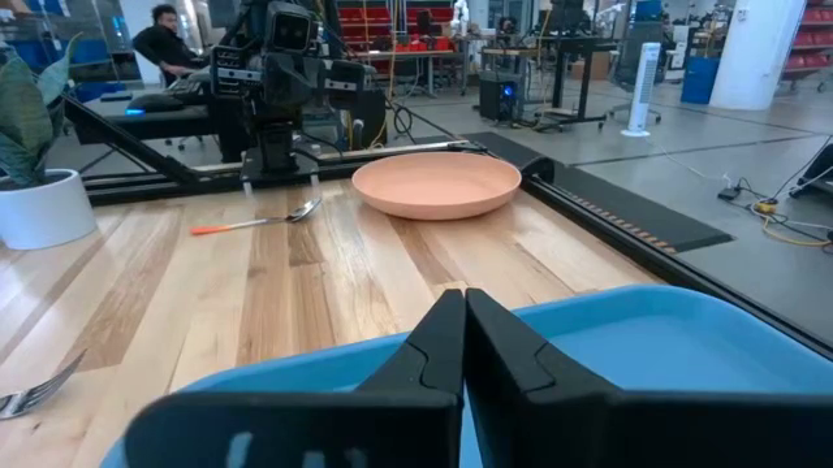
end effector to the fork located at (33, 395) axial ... 13.4 cm
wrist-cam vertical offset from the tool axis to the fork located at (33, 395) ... 14.6 cm down
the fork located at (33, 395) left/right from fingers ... 27.3 cm left
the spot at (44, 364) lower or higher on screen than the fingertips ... lower
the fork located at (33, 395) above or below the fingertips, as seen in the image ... below
